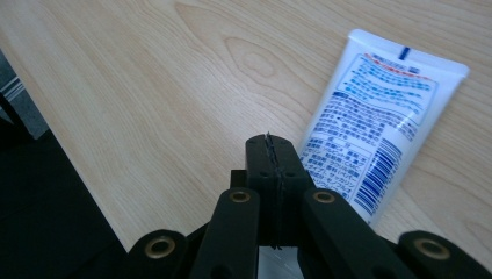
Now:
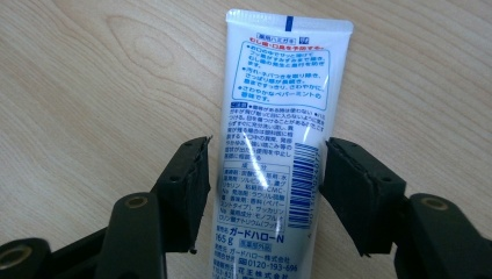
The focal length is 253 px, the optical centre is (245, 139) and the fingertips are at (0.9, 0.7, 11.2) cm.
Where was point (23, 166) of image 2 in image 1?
[138, 142]
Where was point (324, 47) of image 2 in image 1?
[433, 79]
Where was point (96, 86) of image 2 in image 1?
[208, 87]
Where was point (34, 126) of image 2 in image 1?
[153, 112]
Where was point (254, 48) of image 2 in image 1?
[367, 61]
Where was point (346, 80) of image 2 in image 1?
[448, 107]
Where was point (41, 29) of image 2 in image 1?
[175, 44]
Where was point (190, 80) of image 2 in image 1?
[288, 89]
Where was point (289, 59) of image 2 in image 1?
[395, 79]
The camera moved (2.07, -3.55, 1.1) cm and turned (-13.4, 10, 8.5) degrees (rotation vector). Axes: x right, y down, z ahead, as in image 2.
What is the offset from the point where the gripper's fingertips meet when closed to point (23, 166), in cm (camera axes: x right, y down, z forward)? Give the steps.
In image 1: (138, 142)
Lens distortion: small
With the camera's turn undone = (138, 142) rotated by (13.4, -10, -8.5) degrees = (76, 101)
Disparity in y = 101 - 166 = -65 px
Pixels from centre = 101 - 139 = -38 px
Depth = (focal length * move down - pixels from centre * move ahead) / disparity = (253 * (-3.55) - (-38) * 1.1) / (-65) = (-898.15 - (-41.8)) / (-65) = -856.35 / (-65) = 13.2 cm
Right of the camera = (x - centre x) * depth / focal length = (23 - 245) * 13.2 / 253 = -11.6 cm
Down from the camera = (y - centre y) * depth / focal length = (166 - 139) * 13.2 / 253 = 1.4 cm
From the fingertips = (right, down, depth) - fingertips = (-11.6, 1.4, 13.2) - (0.9, 0.7, 11.2) = (-12.5, 0.7, 2.0) cm
Is that point where the fingertips would close? no
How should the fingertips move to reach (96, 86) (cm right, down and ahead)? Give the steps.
In image 1: (208, 87)
Lens distortion: small
With the camera's turn undone = (208, 87) rotated by (13.4, -10, -8.5) degrees = (143, 27)
Disparity in y = 27 - 86 = -59 px
Pixels from centre = 27 - 139 = -112 px
Depth = (focal length * move down - pixels from centre * move ahead) / disparity = (253 * (-3.55) - (-112) * 1.1) / (-59) = (-898.15 - (-123.2)) / (-59) = -774.95 / (-59) = 13.1 cm
Right of the camera = (x - centre x) * depth / focal length = (96 - 245) * 13.1 / 253 = -7.7 cm
Down from the camera = (y - centre y) * depth / focal length = (86 - 139) * 13.1 / 253 = -2.7 cm
From the fingertips = (right, down, depth) - fingertips = (-7.7, -2.7, 13.1) - (0.9, 0.7, 11.2) = (-8.6, -3.4, 1.9) cm
Is that point where the fingertips would close? no
